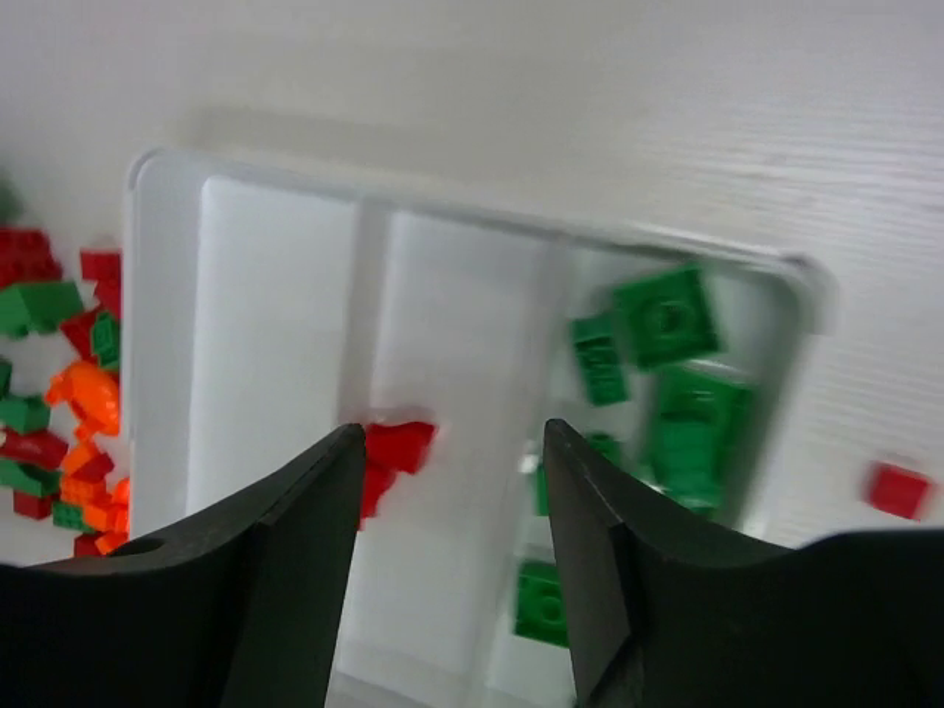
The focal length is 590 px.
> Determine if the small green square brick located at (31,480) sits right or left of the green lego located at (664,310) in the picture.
Left
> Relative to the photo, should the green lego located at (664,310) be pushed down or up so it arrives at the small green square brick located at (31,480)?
Down
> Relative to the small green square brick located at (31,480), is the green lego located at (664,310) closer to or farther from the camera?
Closer
